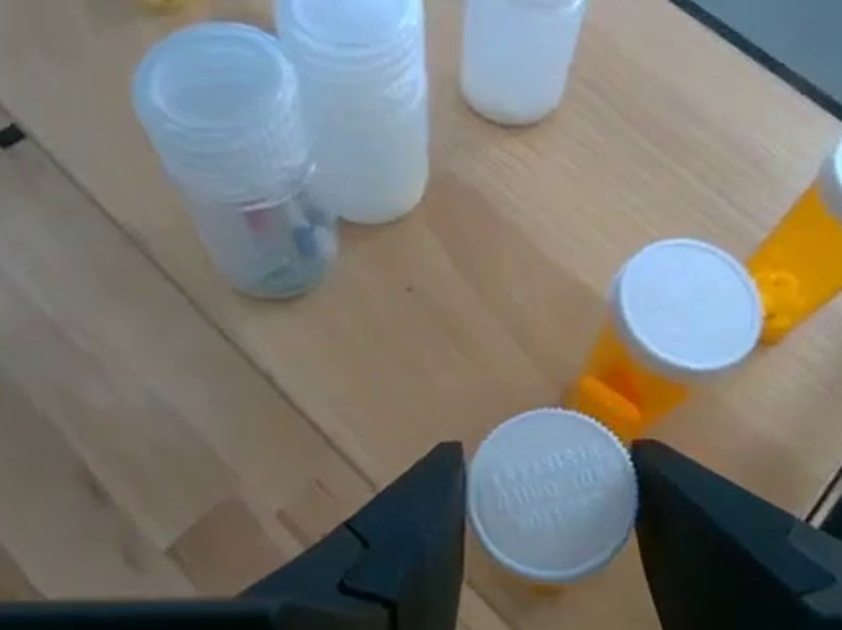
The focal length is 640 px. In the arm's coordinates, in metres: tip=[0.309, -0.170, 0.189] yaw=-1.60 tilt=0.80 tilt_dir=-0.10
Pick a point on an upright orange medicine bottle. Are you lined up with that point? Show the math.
Upright orange medicine bottle: pixel (548, 500)
Spot straight below the gripper: (558, 464)
Error right in the image ≈ -0.004 m
Error up in the image ≈ -0.008 m
Image right, in the arm's axes = (cos(yaw), sin(yaw)) = (cos(-1.60), sin(-1.60)) = (-0.029, -1.000)
Image up, in the arm's axes = (-sin(yaw), cos(yaw)) = (1.000, -0.029)
Move = error right × image right + error up × image up = -0.004 × (-0.029, -1.000) + (-0.008) × (1.000, -0.029) = (-0.008, 0.004) m
Target = tip + move = (0.309, -0.170) + (-0.008, 0.004) = (0.301, -0.166) m
Distance to move = √((-0.008)² + 0.004²) = 0.009 m
Lined up (within 0.02 m)? 0.009 < 0.02, so yes
